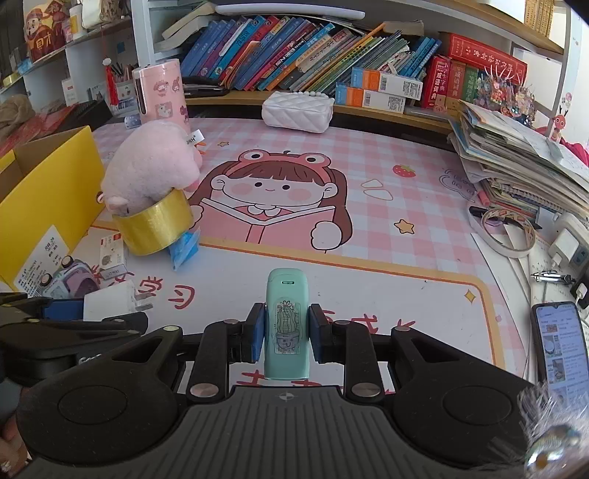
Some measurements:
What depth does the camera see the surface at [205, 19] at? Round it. 18 in
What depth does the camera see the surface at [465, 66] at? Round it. 17 in
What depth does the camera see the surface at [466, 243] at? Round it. 11 in
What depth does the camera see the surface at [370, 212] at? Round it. 12 in
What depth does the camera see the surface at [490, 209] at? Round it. 12 in
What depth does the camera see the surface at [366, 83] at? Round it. 18 in
